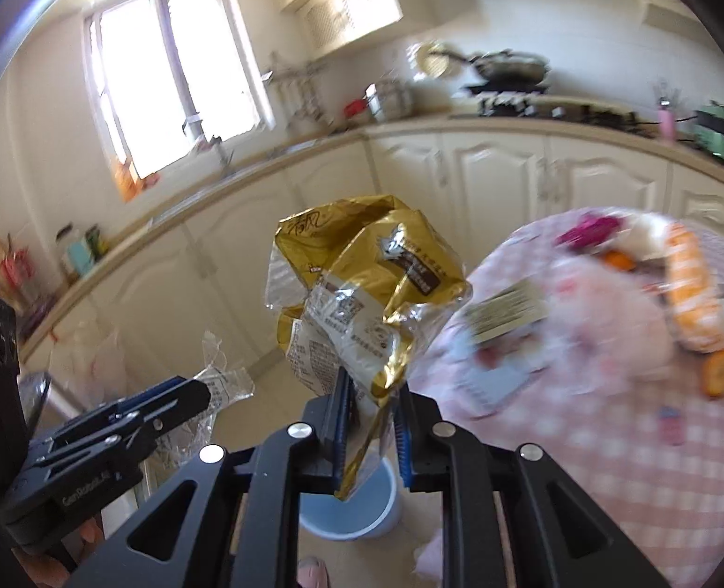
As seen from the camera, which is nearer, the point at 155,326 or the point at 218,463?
the point at 218,463

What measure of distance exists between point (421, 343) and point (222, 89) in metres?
1.914

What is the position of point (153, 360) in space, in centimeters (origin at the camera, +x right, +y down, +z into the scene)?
(-78.4, 24.3, 86.0)

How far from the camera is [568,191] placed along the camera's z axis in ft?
2.180

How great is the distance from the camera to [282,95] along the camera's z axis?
53.61 inches

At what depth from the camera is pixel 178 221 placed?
802mm

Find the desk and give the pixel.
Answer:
(599, 433)

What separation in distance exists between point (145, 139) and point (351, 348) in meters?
1.738

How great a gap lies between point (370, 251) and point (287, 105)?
1.749 meters

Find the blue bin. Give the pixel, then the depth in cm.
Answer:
[351,509], 62.1 cm

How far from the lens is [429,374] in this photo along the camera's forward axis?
186 millimetres

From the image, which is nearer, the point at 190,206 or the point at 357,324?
the point at 357,324

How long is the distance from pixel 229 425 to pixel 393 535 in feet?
2.536

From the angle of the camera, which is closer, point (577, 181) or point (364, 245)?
point (364, 245)

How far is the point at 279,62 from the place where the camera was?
4.108 ft

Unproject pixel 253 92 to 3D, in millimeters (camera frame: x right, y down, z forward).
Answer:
(-650, -1209, 1330)

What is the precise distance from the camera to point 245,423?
1003 millimetres

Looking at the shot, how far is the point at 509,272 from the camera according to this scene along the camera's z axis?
245 millimetres

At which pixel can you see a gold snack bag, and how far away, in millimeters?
[361, 293], 112 millimeters

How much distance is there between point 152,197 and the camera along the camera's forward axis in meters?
1.123
